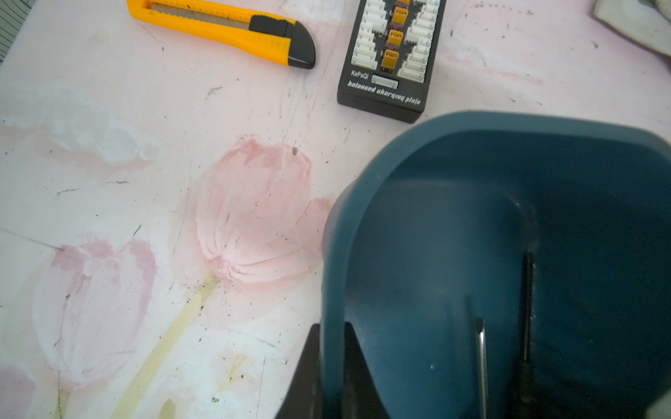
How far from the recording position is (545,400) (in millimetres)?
149

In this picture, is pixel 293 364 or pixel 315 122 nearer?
pixel 293 364

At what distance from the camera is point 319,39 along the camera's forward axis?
201mm

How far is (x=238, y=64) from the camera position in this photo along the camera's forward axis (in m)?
0.198

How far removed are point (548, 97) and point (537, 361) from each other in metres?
0.189

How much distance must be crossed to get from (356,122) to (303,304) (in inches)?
5.48

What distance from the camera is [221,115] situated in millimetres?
192

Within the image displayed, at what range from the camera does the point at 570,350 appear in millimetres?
142

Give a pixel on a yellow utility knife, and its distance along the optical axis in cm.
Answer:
(224, 27), 18.8 cm

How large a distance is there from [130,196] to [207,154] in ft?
0.217

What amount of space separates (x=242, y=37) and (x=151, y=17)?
0.257ft

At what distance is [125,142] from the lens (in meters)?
0.189

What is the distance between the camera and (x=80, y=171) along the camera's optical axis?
0.186 meters

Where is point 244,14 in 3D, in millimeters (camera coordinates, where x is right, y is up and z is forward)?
(-71, 143, 189)

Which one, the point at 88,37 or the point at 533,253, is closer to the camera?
the point at 533,253

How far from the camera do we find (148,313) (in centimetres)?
17.2

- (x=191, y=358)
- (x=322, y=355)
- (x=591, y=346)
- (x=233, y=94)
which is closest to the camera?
(x=322, y=355)

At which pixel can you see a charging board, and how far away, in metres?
(390, 54), 0.179 metres

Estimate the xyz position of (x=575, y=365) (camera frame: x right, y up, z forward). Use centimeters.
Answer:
(14.5, -9.0, 13.9)

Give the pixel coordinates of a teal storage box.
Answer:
(509,121)
